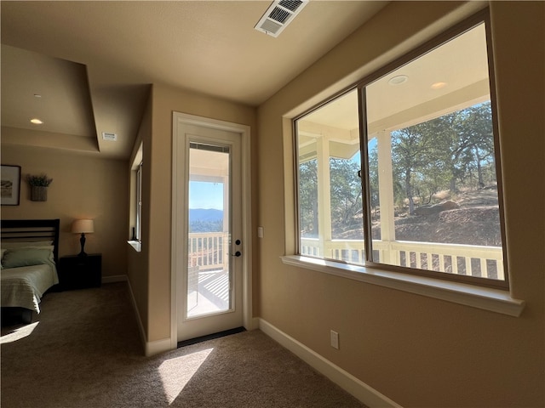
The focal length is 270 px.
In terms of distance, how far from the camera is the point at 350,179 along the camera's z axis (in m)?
2.14

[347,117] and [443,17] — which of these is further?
[347,117]

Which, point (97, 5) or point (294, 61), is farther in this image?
point (294, 61)

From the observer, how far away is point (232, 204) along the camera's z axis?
117 inches

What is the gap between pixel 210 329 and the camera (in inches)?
109

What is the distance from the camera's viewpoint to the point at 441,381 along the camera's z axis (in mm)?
1349

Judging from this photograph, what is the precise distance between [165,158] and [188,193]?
408mm

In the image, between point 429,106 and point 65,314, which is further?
point 65,314

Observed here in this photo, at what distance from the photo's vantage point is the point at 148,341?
2.37m

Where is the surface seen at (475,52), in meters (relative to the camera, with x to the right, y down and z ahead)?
(1.12, -0.84, 1.47)

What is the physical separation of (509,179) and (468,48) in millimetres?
851

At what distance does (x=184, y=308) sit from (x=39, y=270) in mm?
2566

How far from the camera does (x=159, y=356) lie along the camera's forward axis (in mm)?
2336

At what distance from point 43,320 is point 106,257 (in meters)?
2.10

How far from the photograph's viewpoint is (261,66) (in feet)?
7.49

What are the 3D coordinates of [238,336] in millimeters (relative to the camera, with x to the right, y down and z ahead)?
(-351, 1347, 2715)

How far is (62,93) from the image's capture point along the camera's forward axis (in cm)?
312

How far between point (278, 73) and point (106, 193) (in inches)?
179

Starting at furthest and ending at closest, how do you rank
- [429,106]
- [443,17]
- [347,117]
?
1. [347,117]
2. [429,106]
3. [443,17]

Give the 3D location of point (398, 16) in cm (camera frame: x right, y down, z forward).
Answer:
(75, -112, 159)

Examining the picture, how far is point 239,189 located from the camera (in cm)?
301

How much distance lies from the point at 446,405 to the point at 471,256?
0.78m

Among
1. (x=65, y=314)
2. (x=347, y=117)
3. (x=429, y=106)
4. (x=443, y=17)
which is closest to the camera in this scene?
(x=443, y=17)
